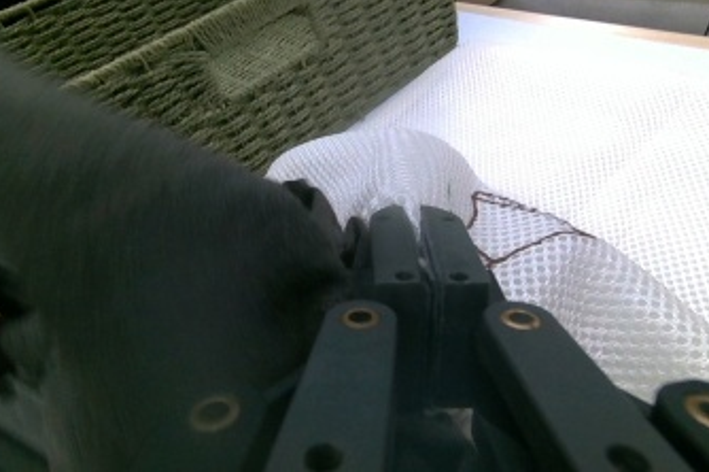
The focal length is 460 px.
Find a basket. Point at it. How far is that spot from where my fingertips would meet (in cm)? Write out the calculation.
Where the fingertips would meet: pixel (407, 243), depth ≈ 11.2 cm
Basket: pixel (247, 52), depth ≈ 30.0 cm
Forward = object depth - fingertip depth = 30.0 - 11.2 = 18.8 cm
Right of the fingertips ≈ -8.9 cm
Down from the fingertips ≈ -11.3 cm
Straight-line distance = √(forward² + right² + down²) = √(18.8² + (-8.9)² + (-11.3)²) = 23.7 cm
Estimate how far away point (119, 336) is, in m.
0.08
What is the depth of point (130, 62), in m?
0.25
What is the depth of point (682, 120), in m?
0.29
